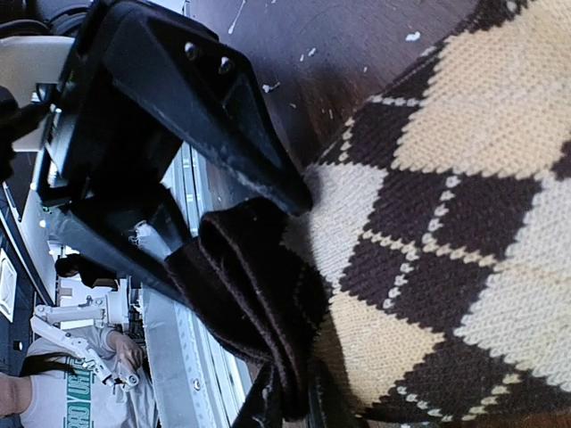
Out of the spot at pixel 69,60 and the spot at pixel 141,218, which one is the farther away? spot at pixel 141,218
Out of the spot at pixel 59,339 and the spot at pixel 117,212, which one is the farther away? spot at pixel 59,339
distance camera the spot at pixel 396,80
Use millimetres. 68
